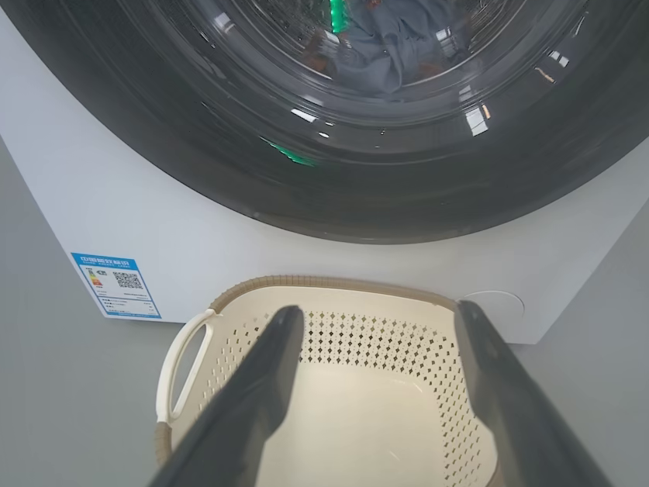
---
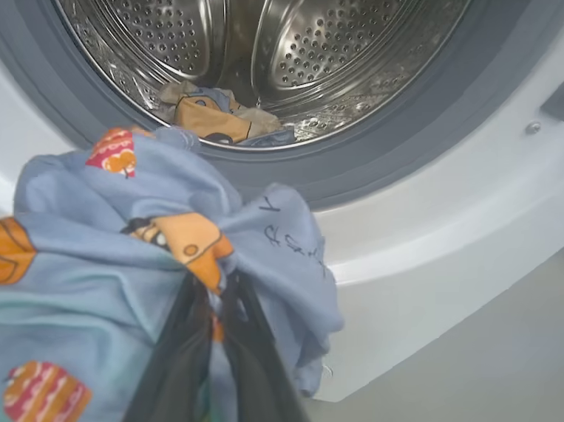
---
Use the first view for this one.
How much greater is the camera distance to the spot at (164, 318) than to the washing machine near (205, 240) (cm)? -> 10.3 cm
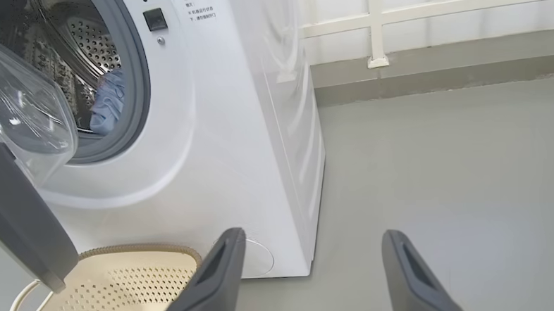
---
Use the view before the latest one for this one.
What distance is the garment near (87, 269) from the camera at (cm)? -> 7.9 cm
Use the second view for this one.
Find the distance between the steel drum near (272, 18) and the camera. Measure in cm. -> 49.2 cm
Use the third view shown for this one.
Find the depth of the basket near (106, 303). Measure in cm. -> 64.2 cm
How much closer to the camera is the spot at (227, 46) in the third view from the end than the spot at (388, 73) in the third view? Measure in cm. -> 85.3 cm
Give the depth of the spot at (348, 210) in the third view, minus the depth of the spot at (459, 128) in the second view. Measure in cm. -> 49.2 cm
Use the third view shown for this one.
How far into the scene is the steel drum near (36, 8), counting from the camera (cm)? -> 71.7 cm
